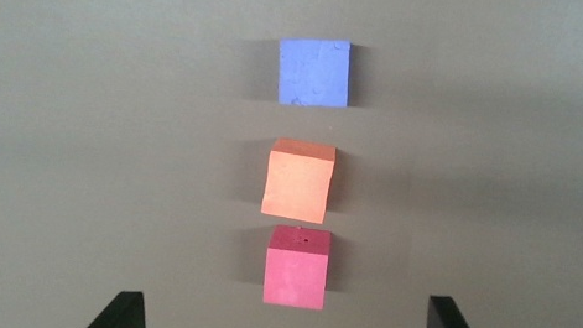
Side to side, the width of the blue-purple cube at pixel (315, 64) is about 6.1 cm.
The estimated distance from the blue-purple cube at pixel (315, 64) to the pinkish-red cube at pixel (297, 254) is 18.2 cm.
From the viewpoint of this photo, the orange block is 45.0 cm away.
